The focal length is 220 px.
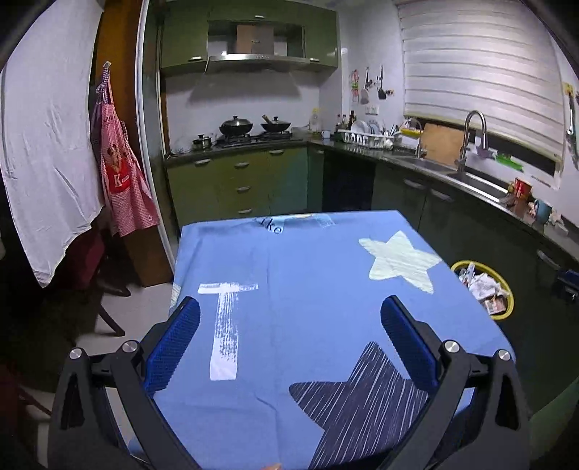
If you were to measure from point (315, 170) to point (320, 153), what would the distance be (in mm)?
186

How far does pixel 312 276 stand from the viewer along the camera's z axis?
0.431 meters

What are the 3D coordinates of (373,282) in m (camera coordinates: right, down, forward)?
(0.168, 0.087, 0.404)

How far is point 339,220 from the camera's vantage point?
1.985 ft

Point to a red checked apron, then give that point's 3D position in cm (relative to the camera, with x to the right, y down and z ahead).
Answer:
(119, 174), at (-88.9, -34.1, 89.7)

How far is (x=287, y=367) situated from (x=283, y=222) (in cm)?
39.9

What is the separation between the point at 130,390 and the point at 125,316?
1.568 meters

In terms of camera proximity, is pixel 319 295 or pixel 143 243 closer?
pixel 319 295

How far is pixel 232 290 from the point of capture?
1.308 ft

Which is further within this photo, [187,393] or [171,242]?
[171,242]

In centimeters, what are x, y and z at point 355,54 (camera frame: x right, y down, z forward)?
(68.8, -185.2, 158.4)

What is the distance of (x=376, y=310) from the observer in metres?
0.345

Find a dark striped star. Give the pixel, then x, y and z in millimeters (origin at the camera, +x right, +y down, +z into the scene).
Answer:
(362, 398), at (94, 201, 214)

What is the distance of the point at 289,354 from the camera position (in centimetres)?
28.3

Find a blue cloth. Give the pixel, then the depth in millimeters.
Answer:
[308,289], 398 millimeters

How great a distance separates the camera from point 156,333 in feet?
0.248

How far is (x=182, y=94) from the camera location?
1.687 m

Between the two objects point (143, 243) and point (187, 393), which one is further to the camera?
point (143, 243)

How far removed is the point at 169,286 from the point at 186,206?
0.704 m

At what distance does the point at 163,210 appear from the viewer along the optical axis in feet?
4.436
